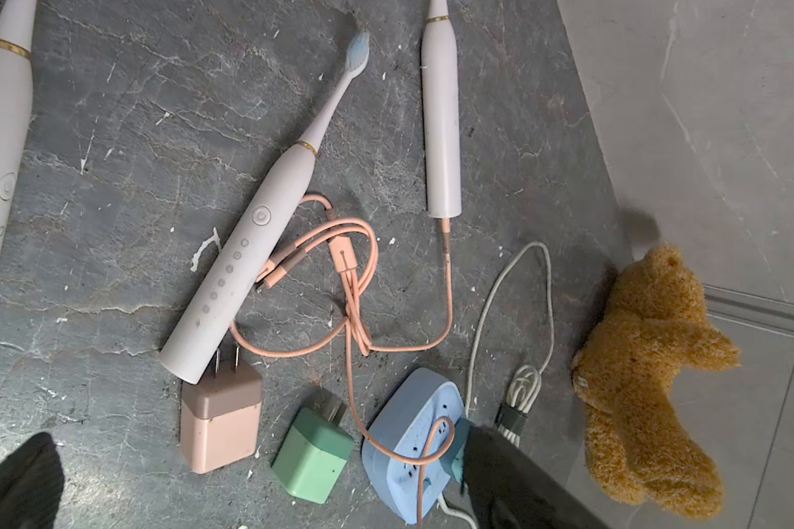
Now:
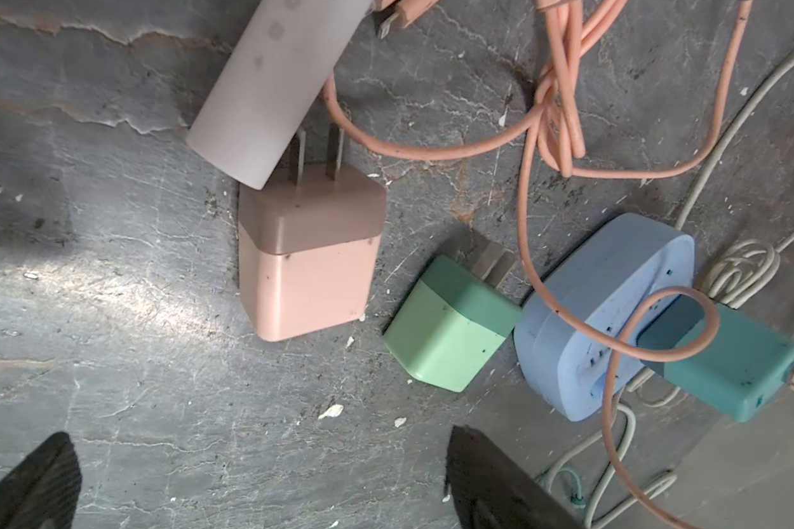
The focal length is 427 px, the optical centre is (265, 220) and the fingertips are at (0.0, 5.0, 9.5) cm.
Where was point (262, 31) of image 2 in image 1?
[199, 308]
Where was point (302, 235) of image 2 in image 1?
[218, 407]
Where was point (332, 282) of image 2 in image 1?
[235, 433]
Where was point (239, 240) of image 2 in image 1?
[181, 410]
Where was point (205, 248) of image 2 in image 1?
[160, 417]
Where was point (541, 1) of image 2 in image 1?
[337, 269]
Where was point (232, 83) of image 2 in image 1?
[183, 331]
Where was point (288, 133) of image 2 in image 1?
[211, 353]
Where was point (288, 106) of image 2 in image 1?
[211, 341]
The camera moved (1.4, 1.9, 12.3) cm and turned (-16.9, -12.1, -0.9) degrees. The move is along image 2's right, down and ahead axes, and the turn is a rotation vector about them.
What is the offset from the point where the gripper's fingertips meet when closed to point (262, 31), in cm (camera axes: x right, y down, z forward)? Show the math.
Same point in image 1: (199, 308)
Lens distortion: small, but non-square pixels can throw off triangulation
Depth by eye ≈ 10.1 cm
Right of the camera ≈ -0.1 cm
Down from the camera ≈ -4.2 cm
Offset = (right, down, depth) − fingertips = (-0.1, -4.2, 10.1) − (0.0, 5.0, 9.5) = (-0.1, -9.2, 0.6) cm
Between the fingers? no
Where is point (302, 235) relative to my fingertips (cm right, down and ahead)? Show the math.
Same point in image 1: (218, 407)
Lens distortion: small, but non-square pixels can throw off triangulation
Depth by eye ≈ 11.9 cm
Right of the camera = (x − centre x) × depth / focal length = (302 − 265) × 11.9 / 427 = 1.0 cm
Down from the camera = (y − centre y) × depth / focal length = (235 − 220) × 11.9 / 427 = 0.4 cm
Offset = (right, down, depth) − fingertips = (1.0, 0.4, 11.9) − (0.0, 5.0, 9.5) = (1.0, -4.6, 2.4) cm
Between the fingers? no
